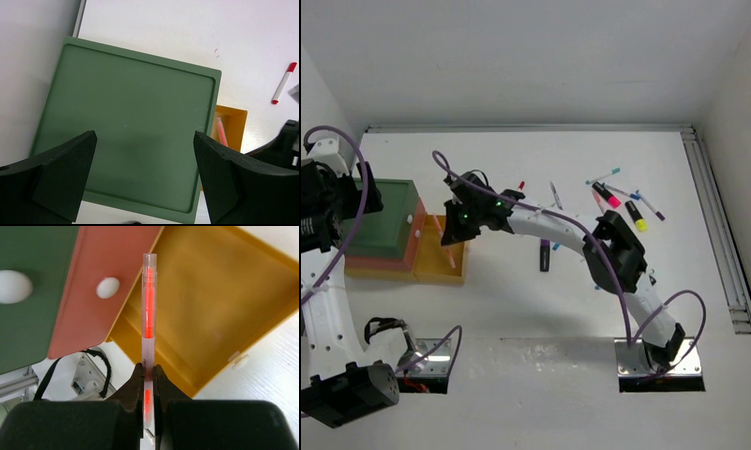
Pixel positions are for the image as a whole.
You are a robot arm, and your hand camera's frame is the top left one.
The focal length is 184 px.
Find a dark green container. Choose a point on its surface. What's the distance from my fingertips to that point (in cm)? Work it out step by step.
Where the fingertips would meet: at (142, 134), depth ≈ 14.9 cm
Dark green container: at (126, 131), depth ≈ 21.4 cm
Forward = object depth − fingertip depth = 21.4 − 14.9 = 6.5 cm
Right of the fingertips ≈ -2.2 cm
Down from the fingertips ≈ 0.4 cm
Total distance = √(forward² + right² + down²) = √(6.5² + (-2.2)² + 0.4²) = 6.9 cm
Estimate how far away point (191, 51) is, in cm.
46.2
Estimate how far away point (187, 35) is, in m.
0.467
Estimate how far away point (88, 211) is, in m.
0.401
